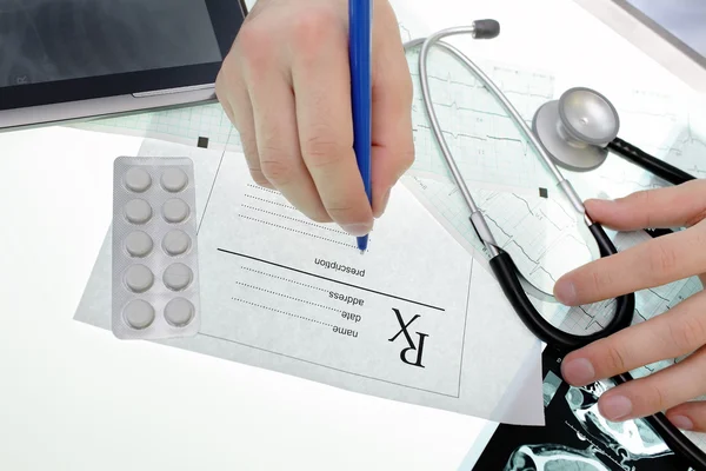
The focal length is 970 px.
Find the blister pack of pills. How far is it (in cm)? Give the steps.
Location: (154, 249)
Opposite edges: (152, 159), (157, 338)
Apparent size = √((157 - 152)² + (338 - 159)²) = 179 px
Real size ≈ 8.5 cm
Distance from the camera = focal length × real size / apparent size = 970 × 8.5 / 179 = 46.1 cm
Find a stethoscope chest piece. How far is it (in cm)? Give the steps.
Location: (577, 128)
Opposite edges: (543, 145), (615, 110)
Apparent size = √((615 - 543)² + (145 - 110)²) = 80 px
Real size ≈ 4.3 cm
Distance from the camera = focal length × real size / apparent size = 970 × 4.3 / 80 = 52.1 cm
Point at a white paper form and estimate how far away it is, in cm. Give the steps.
Location: (347, 300)
Opposite edges: (107, 240), (538, 371)
Apparent size = √((538 - 107)² + (371 - 240)²) = 450 px
Real size ≈ 21.5 cm
Distance from the camera = focal length × real size / apparent size = 970 × 21.5 / 450 = 46.3 cm
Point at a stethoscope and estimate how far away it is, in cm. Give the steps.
Location: (574, 151)
Opposite edges: (483, 20), (691, 465)
Apparent size = √((691 - 483)² + (465 - 20)²) = 491 px
Real size ≈ 25.8 cm
Distance from the camera = focal length × real size / apparent size = 970 × 25.8 / 491 = 51.0 cm
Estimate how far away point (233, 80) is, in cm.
43.0
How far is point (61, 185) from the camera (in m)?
0.473
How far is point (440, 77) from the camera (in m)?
0.532
